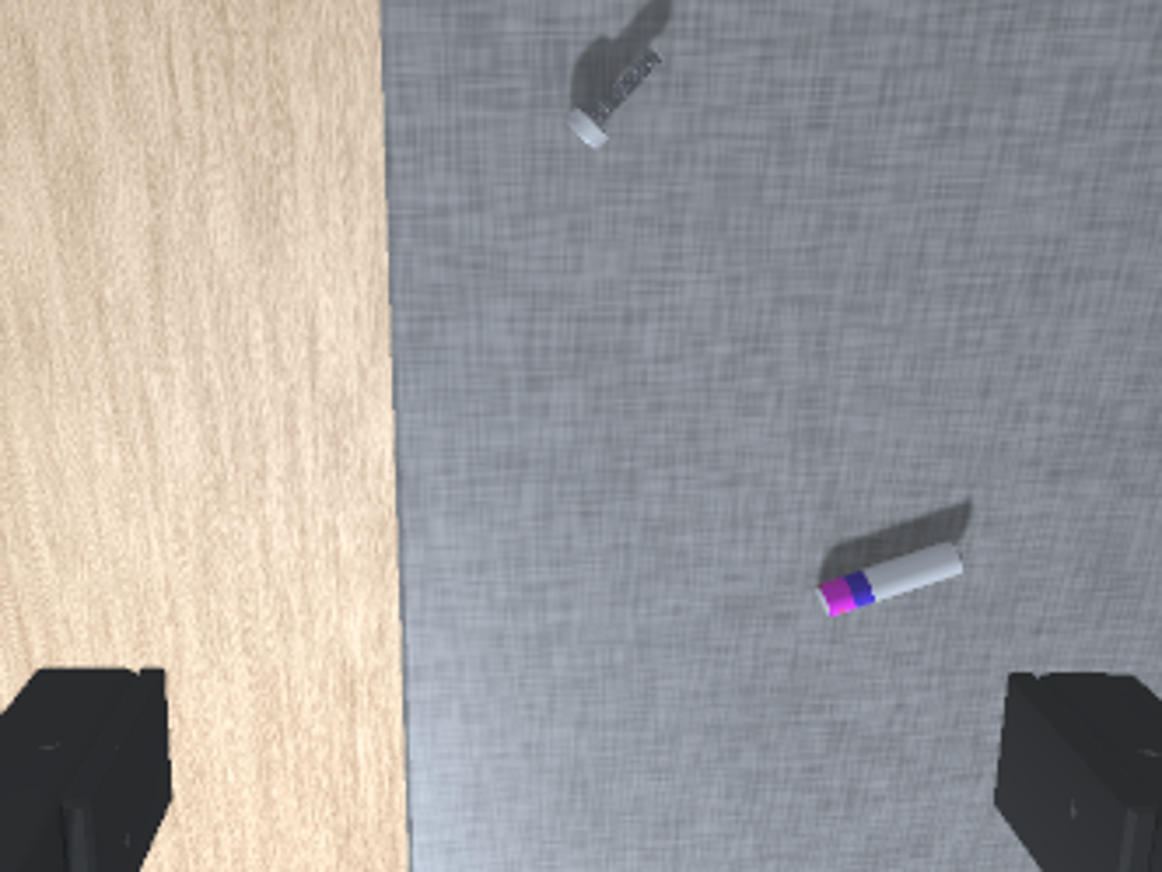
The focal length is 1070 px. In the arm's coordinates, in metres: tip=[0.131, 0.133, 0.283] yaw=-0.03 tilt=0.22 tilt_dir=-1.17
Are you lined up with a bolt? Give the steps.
Bolt: pixel (610, 99)
Where the gripper would land: (457, 184)
Error right in the picture ≈ 0.038 m
Error up in the picture ≈ 0.023 m
Picture right, in the arm's axes = (cos(yaw), sin(yaw)) = (cos(-0.03), sin(-0.03)) = (1.000, -0.030)
Picture up, in the arm's axes = (-sin(yaw), cos(yaw)) = (0.030, 1.000)
Move = error right × picture right + error up × picture up = 0.038 × (1.000, -0.030) + 0.023 × (0.030, 1.000) = (0.039, 0.022) m
Target = tip + move = (0.131, 0.133) + (0.039, 0.022) = (0.170, 0.155) m
Distance to move = √(0.039² + 0.022²) = 0.045 m
Lined up (within 0.02 m)? 0.045 ≥ 0.02, so no
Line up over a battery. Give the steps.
Battery: pixel (890, 579)
Where the gripper would land: (457, 184)
Error right in the picture ≈ 0.136 m
Error up in the picture ≈ -0.128 m
Picture right, in the arm's axes = (cos(yaw), sin(yaw)) = (cos(-0.03), sin(-0.03)) = (1.000, -0.030)
Picture up, in the arm's axes = (-sin(yaw), cos(yaw)) = (0.030, 1.000)
Move = error right × picture right + error up × picture up = 0.136 × (1.000, -0.030) + (-0.128) × (0.030, 1.000) = (0.132, -0.132) m
Target = tip + move = (0.131, 0.133) + (0.132, -0.132) = (0.263, 0.001) m
Distance to move = √(0.132² + (-0.132)²) = 0.187 m
Lined up to begin with (within 0.02 m)? 0.187 ≥ 0.02, so no
